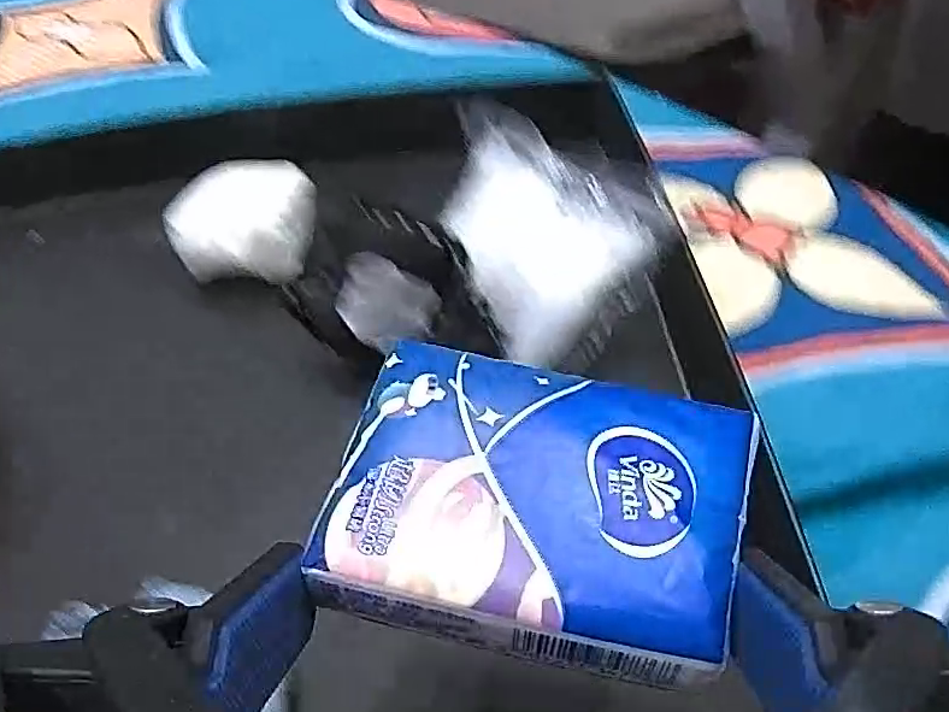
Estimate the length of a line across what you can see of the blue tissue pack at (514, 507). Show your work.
Real size ≈ 5.8 cm
Opposite edges: (342, 469), (737, 557)
Size in pixels = sqrt((737 - 342)^2 + (557 - 469)^2) = 405 px
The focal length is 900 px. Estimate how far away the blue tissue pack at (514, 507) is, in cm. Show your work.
Distance from the camera = focal length * real size / size in pixels = 900 * 5.8 / 405 = 12.9 cm
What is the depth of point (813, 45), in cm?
59.1
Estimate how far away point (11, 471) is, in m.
0.246
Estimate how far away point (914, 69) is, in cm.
76.7
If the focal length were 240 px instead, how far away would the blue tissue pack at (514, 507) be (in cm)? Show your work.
Distance from the camera = focal length * real size / size in pixels = 240 * 5.8 / 405 = 3.4 cm
